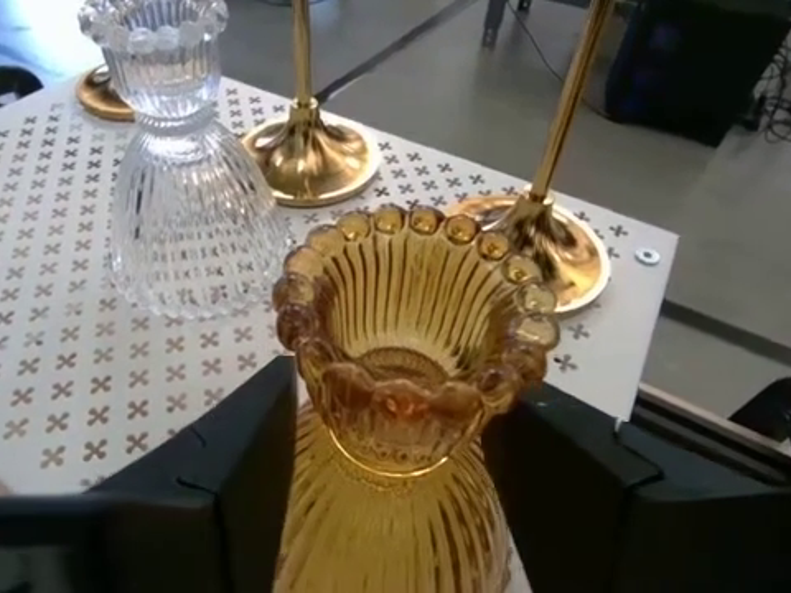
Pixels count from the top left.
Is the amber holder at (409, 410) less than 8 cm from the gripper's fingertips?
Yes

